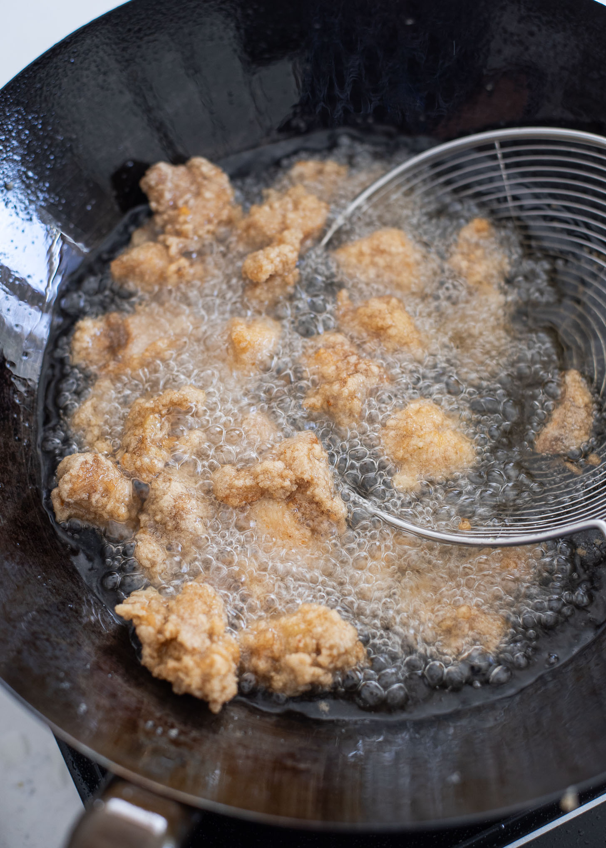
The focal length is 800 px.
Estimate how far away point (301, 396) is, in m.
0.437
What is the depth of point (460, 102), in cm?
48.4
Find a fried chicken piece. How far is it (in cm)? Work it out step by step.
Location: (187, 640)
Opposite edges: (144, 589), (231, 698)
Size in the image = sqrt((231 - 144)**2 + (698 - 589)**2) = 139 px
Real size ~ 6.1 cm
Distance from the camera = focal length * real size / size in the image = 800 * 6.1 / 139 = 35.1 cm
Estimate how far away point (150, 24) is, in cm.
44.6
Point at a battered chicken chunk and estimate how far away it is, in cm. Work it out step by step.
Location: (288, 482)
Opposite edges: (214, 472), (334, 488)
Size in the image = sqrt((334 - 214)**2 + (488 - 472)**2) = 121 px
Real size ~ 5.9 cm
Distance from the camera = focal length * real size / size in the image = 800 * 5.9 / 121 = 39.0 cm
